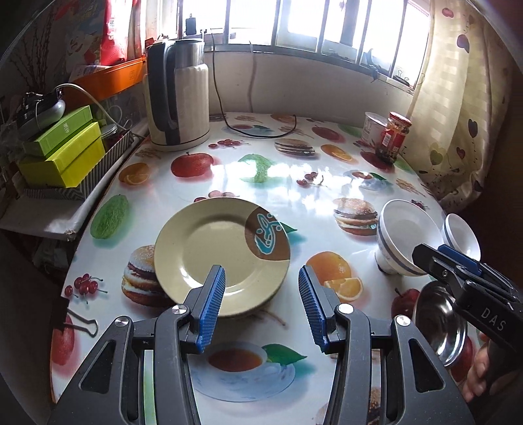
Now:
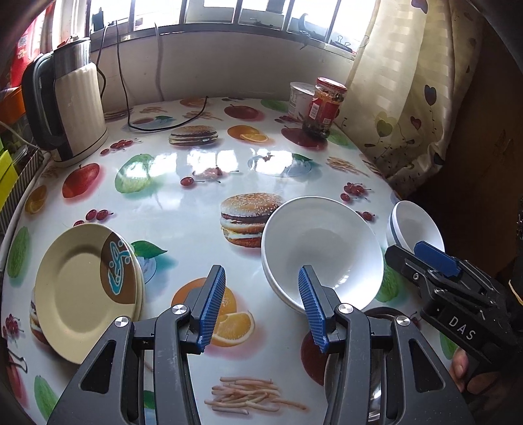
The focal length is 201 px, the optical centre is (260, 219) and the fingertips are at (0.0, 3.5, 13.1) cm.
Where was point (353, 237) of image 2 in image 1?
[423, 233]
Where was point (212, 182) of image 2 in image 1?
[321, 186]
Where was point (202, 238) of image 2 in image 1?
[322, 224]
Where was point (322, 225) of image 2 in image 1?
[408, 221]
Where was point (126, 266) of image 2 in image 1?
[277, 232]
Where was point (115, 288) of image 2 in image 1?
[265, 249]
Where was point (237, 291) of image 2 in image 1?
[351, 263]
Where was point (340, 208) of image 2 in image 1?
[418, 211]
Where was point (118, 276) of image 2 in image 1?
[269, 240]
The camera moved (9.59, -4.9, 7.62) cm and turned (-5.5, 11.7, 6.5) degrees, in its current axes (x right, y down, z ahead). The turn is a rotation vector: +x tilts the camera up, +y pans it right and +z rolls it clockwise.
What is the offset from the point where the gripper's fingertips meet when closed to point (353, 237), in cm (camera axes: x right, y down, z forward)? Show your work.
Match in image 1: (423, 233)
Lens distortion: too large to triangulate
Depth by eye ≈ 18.0 cm
Right of the camera ≈ 9.1 cm
Down from the camera ≈ 1.8 cm
Offset = (right, down, depth) − fingertips = (9.1, 1.8, 18.0) − (0.0, 3.5, 13.1) = (9.1, -1.7, 4.9) cm
Would the fingertips close on that exact spot? no
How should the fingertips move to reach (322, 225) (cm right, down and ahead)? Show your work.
Match in image 1: (408, 221)
Lens distortion: too large to triangulate
Depth by eye ≈ 18.4 cm
Right of the camera ≈ 5.9 cm
Down from the camera ≈ 0.6 cm
Offset = (right, down, depth) − fingertips = (5.9, 0.6, 18.4) − (0.0, 3.5, 13.1) = (5.9, -2.9, 5.3) cm
Would the fingertips close on that exact spot? no
